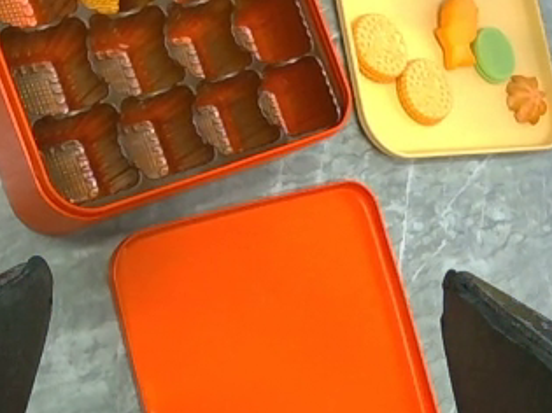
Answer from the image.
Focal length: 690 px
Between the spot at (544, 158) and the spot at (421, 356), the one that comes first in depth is the spot at (421, 356).
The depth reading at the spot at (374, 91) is 47.5 centimeters.
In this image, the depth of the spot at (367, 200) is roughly 45.0 centimeters.
